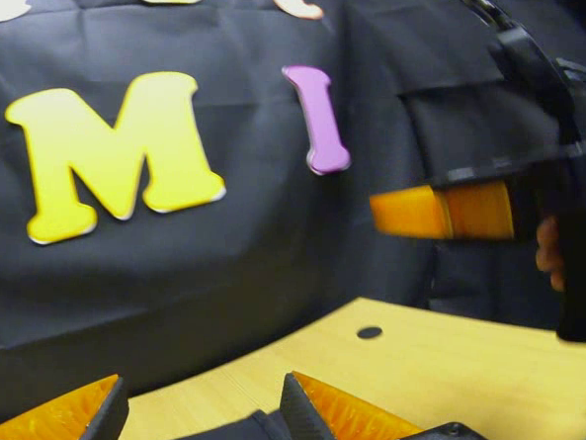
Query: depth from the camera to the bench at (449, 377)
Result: Depth: 421 mm.
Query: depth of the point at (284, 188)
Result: Depth: 581 mm.
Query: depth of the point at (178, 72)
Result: Depth: 459 mm.
